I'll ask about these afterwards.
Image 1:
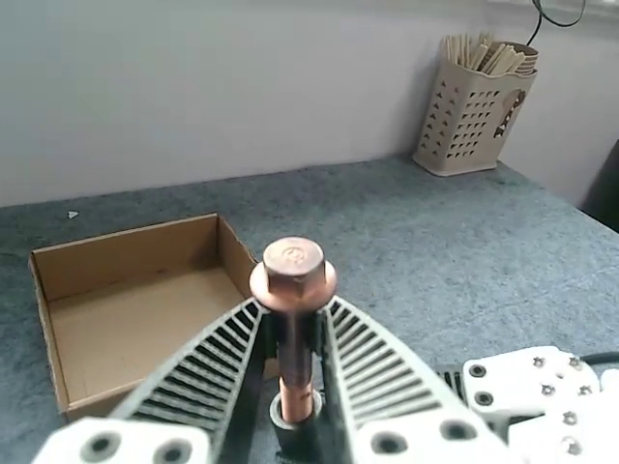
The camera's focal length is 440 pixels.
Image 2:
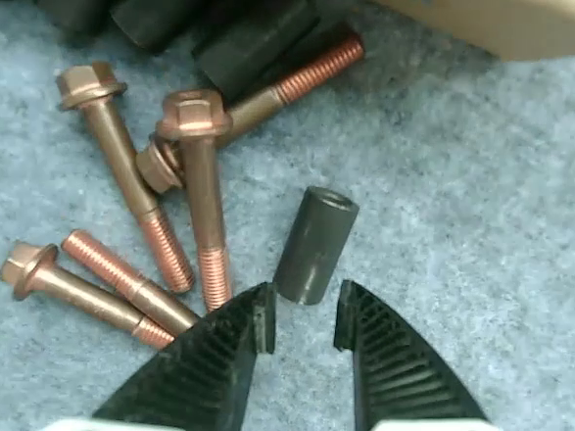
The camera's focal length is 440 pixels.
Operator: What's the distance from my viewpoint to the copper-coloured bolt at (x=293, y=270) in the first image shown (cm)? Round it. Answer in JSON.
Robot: {"result_cm": 10}
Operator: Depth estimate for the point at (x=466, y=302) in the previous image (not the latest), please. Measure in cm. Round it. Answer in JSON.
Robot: {"result_cm": 44}
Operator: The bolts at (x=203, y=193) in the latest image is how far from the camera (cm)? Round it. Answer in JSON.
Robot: {"result_cm": 13}
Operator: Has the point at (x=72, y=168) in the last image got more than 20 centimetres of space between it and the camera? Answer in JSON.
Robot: {"result": false}
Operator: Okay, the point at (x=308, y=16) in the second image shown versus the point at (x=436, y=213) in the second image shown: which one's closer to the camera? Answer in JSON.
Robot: {"result": "point at (x=308, y=16) in the second image shown"}
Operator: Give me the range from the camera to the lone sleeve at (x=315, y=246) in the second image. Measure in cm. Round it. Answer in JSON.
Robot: {"result_cm": 13}
